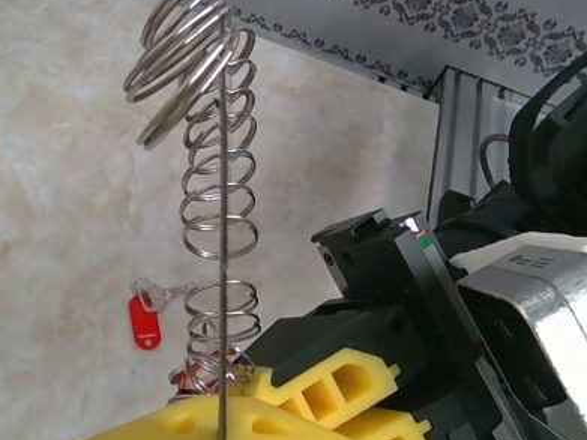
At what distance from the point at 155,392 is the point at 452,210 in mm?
360

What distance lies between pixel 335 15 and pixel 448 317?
643 millimetres

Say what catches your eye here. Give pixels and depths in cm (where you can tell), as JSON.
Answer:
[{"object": "red key", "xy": [144, 325], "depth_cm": 47.3}, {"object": "keyring", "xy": [224, 191]}]

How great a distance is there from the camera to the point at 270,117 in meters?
0.65

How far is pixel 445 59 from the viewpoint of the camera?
0.78 m

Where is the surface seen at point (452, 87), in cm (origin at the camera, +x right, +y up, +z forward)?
(19.8, 16.7, 77.1)

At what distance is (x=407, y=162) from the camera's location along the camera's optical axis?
0.67 m

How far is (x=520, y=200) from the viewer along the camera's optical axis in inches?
9.71

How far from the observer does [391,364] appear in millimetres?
190

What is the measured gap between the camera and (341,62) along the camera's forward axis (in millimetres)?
792

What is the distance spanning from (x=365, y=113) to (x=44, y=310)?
0.42 metres

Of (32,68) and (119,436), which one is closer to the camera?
(119,436)

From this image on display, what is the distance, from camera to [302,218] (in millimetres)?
586

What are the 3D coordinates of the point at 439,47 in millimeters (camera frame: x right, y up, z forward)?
(182, 219, 772)

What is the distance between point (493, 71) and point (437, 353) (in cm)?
66.2

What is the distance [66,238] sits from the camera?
0.50 metres

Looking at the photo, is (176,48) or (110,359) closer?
(176,48)

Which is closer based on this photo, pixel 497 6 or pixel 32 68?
pixel 32 68
